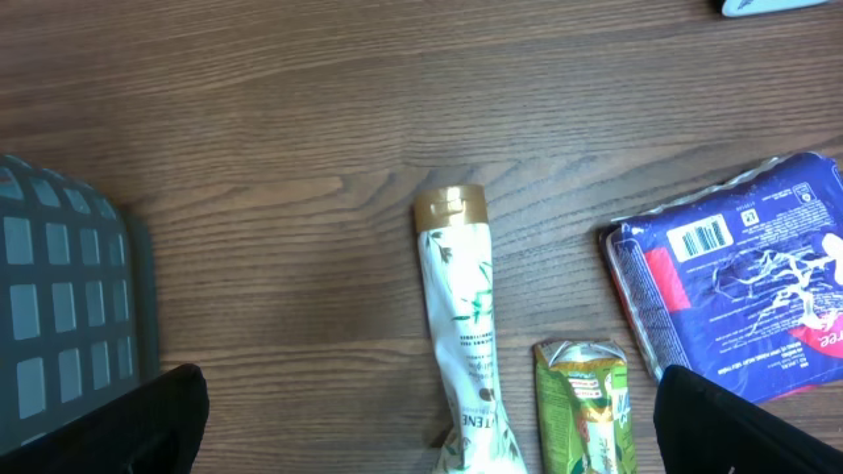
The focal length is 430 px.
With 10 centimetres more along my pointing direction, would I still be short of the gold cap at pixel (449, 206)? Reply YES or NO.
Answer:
YES.
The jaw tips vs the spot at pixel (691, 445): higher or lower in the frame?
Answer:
Higher.
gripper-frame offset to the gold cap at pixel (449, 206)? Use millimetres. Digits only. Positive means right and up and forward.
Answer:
+17, -27, +179
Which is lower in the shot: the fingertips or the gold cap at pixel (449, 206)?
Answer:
The fingertips.
